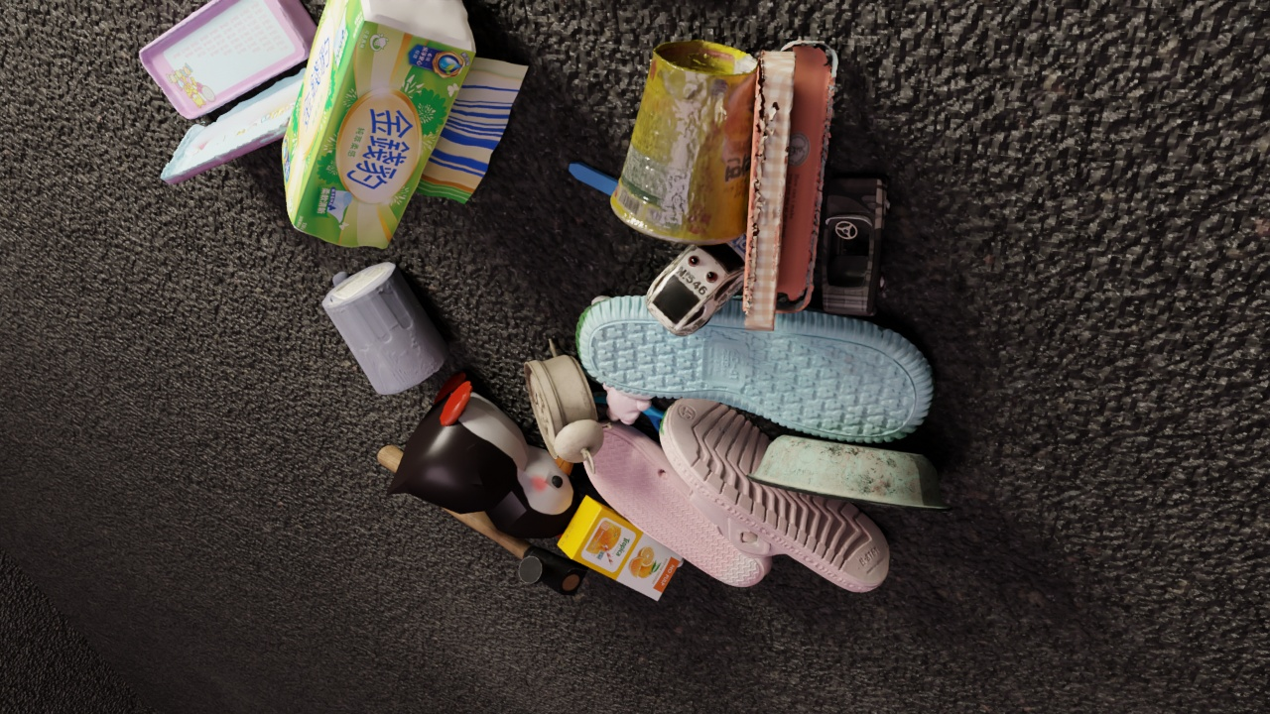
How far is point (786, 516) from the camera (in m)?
0.767
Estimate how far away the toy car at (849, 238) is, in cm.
60.5
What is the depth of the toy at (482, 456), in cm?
93.3
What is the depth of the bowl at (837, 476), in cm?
71.1
